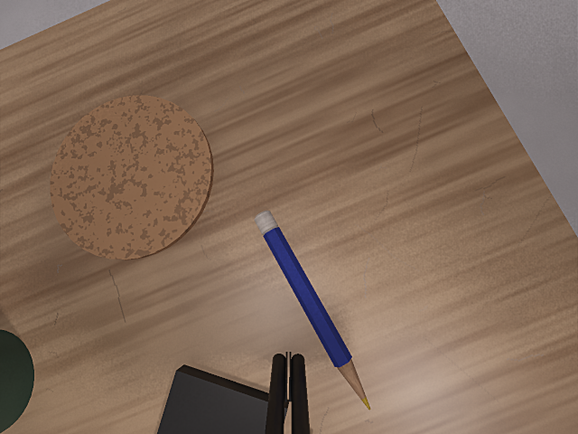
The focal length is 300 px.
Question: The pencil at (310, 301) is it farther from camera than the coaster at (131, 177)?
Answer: No

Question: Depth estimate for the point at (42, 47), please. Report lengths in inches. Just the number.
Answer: 7.6

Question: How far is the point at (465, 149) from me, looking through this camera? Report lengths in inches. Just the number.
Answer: 6.1

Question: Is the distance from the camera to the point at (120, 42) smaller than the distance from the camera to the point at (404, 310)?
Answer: No

